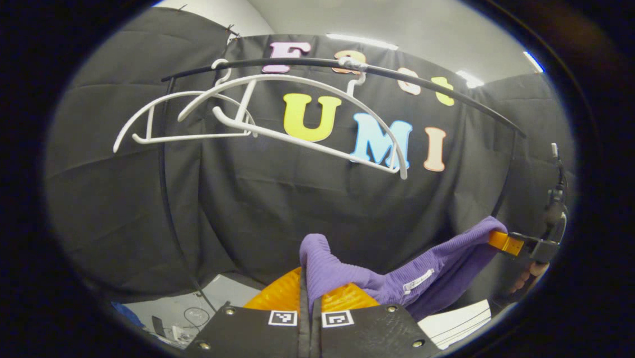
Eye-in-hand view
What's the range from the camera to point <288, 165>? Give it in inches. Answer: 36.1 in
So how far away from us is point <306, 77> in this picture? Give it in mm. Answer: 889 mm
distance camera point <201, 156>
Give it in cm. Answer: 93.3 cm
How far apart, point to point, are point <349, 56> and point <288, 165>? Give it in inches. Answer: 34.0 in
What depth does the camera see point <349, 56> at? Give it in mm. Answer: 856 mm
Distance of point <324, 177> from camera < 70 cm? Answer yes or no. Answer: no
